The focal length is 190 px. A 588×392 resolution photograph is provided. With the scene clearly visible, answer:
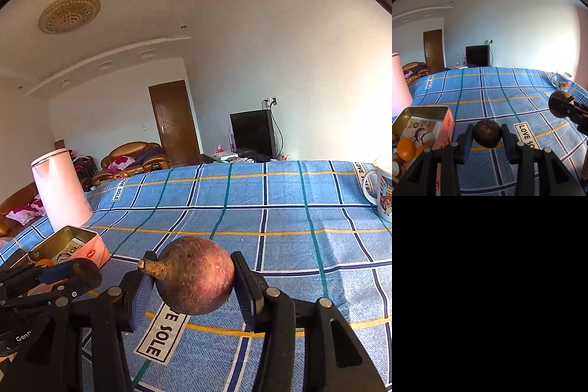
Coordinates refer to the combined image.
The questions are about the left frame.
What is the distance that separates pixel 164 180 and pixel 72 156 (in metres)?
4.31

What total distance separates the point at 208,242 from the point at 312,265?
6.41 inches

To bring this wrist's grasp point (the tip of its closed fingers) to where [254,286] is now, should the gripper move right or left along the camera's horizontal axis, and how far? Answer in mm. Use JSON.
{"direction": "right", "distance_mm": 30}

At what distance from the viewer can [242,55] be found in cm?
159.8

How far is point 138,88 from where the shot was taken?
373.4 cm

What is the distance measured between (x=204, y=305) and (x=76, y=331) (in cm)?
6.5

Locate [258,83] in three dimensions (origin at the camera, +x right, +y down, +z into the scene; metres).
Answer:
(0.637, -1.161, 1.568)

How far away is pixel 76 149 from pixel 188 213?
4603mm

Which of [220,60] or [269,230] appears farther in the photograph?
[220,60]

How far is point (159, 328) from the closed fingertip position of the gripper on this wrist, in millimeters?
98

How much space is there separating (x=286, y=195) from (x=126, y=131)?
4.35 m

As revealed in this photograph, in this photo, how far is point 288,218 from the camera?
28.0cm

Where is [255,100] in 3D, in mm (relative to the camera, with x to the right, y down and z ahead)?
(641, -1045, 1747)

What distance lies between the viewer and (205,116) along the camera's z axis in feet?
11.80

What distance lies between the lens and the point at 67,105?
3314 mm

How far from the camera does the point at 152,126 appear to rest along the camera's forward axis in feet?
13.52

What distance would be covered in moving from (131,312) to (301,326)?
76 mm

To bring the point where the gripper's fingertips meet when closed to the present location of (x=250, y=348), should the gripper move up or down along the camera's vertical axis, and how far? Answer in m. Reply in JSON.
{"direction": "down", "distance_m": 0.085}

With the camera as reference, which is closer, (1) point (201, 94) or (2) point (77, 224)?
(2) point (77, 224)

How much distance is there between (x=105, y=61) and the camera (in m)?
2.79

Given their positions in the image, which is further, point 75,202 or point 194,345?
point 75,202

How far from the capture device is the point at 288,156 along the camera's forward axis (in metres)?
1.49

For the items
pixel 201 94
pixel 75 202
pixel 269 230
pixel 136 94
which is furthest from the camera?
pixel 136 94

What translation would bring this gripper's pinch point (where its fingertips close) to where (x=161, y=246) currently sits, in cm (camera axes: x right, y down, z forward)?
(-5.4, 3.6, 15.5)

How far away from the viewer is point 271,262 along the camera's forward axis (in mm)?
207

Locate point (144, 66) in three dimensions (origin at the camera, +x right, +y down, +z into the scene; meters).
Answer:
(-1.212, -3.165, 3.562)

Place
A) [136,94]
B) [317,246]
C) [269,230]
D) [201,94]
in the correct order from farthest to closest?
[136,94]
[201,94]
[269,230]
[317,246]
